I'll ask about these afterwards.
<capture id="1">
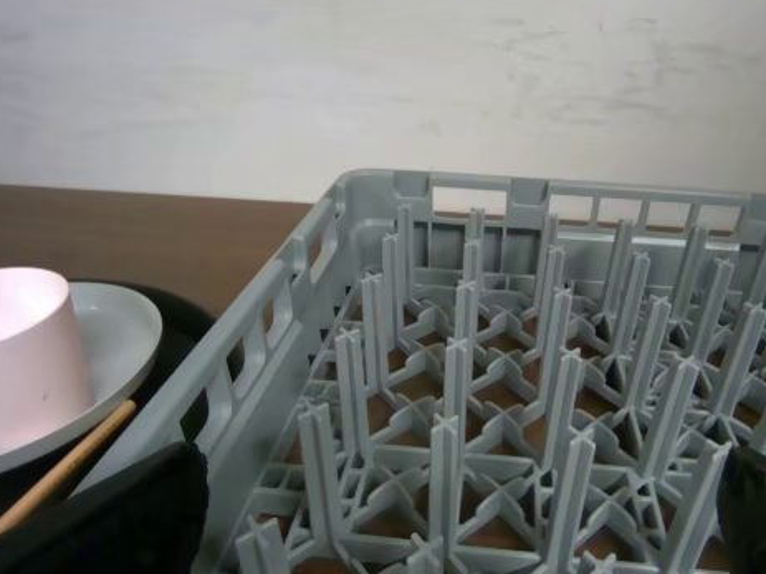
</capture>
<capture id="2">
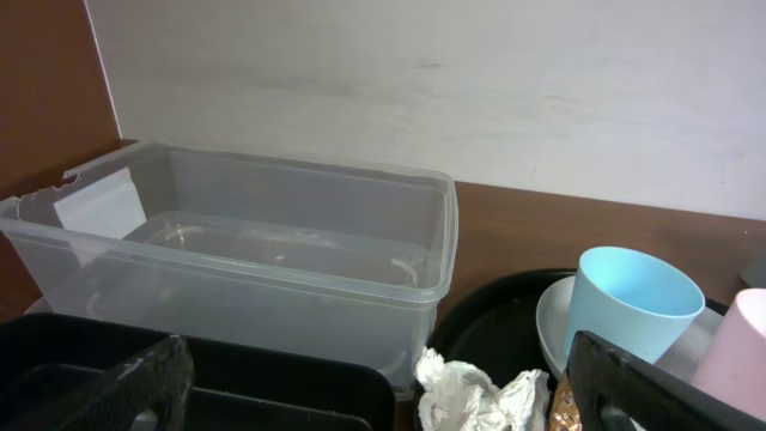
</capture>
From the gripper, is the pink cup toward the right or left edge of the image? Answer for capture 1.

left

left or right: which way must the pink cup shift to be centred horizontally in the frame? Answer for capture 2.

left

